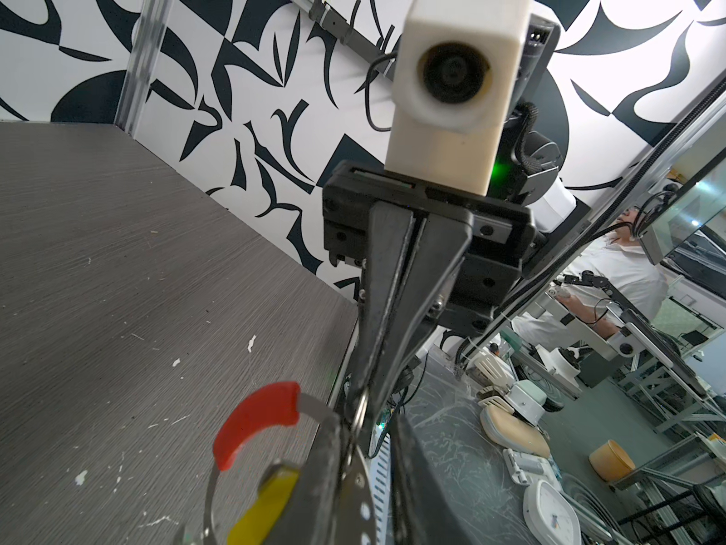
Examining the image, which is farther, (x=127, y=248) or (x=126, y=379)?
(x=127, y=248)

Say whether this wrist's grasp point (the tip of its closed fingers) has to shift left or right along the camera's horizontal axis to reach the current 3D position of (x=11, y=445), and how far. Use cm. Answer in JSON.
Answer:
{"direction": "left", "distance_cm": 30.2}

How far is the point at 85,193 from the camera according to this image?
0.510 m

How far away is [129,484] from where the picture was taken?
29.6 cm

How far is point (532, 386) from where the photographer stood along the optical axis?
91.2 cm

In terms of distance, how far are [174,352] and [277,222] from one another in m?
0.442

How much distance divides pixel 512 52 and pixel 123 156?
2.661 feet

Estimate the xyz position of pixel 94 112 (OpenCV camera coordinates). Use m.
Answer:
(-0.609, -0.339, 0.681)

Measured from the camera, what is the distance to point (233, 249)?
2.088 ft

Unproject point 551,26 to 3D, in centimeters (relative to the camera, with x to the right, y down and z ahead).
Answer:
(9.8, -12.1, 15.4)

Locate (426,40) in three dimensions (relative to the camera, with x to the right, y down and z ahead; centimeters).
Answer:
(1.7, -5.6, 7.7)

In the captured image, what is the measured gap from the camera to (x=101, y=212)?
0.502m

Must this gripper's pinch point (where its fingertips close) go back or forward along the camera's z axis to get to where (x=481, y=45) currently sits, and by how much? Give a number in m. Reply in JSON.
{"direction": "back", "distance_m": 0.022}

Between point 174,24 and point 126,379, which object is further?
point 174,24

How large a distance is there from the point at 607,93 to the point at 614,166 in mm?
135

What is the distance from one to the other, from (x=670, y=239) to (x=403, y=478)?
835mm

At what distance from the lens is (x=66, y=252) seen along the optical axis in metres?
0.418

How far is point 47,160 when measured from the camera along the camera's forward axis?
514 mm

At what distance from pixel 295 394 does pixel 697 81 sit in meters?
0.857

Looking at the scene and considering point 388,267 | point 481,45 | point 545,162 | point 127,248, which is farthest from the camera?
point 127,248

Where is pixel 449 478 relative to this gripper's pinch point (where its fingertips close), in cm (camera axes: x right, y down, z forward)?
(14.8, 27.8, 43.1)

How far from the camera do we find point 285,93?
0.677m

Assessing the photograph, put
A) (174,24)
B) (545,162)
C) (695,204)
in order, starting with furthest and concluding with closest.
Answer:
(174,24), (695,204), (545,162)

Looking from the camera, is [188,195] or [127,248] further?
[188,195]

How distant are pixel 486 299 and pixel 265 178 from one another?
71.0cm

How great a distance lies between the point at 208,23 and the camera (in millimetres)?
654

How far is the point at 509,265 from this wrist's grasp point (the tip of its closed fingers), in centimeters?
9.8
